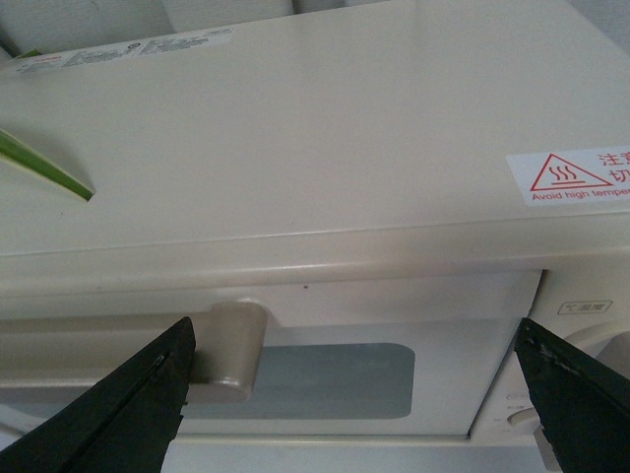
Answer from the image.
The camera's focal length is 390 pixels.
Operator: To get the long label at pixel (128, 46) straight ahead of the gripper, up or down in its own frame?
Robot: Up
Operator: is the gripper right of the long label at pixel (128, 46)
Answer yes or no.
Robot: Yes
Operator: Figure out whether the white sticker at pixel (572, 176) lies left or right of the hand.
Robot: Right
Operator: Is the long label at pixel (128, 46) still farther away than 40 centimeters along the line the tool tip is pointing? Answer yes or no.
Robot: No
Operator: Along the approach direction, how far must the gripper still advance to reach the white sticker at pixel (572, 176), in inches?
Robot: About 1.2 inches
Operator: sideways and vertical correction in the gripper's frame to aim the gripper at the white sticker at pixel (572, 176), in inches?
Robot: Right: 2.6 inches, then up: 1.2 inches
